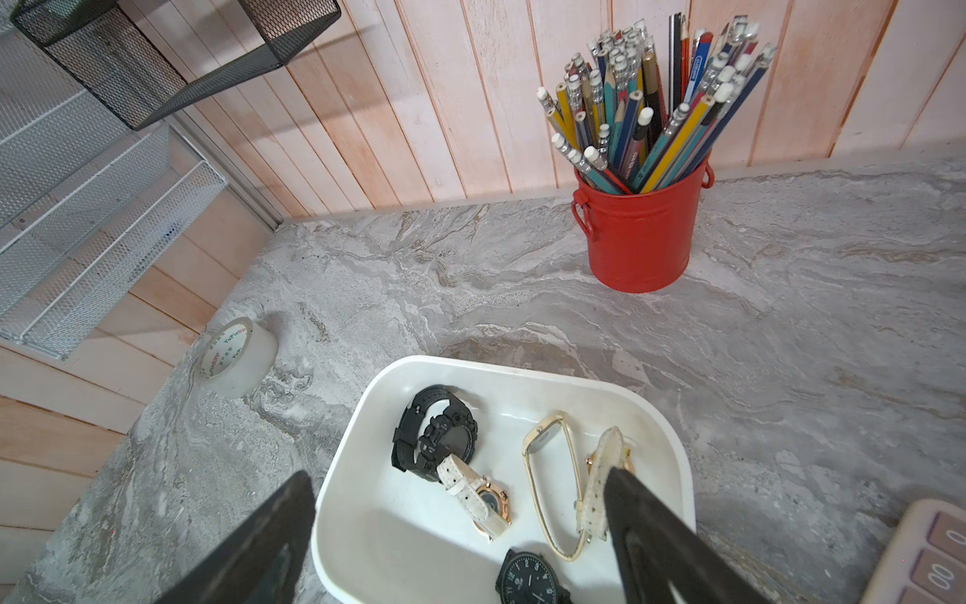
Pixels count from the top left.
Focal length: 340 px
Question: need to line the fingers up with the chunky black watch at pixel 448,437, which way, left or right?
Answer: Left

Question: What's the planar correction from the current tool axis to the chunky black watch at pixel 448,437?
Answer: 0.014 m left, 0.130 m down

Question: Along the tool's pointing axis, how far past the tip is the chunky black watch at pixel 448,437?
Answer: 0.137 m

